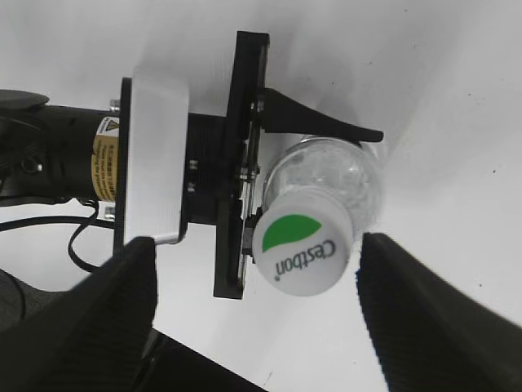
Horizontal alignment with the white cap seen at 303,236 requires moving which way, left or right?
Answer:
I'm going with right.
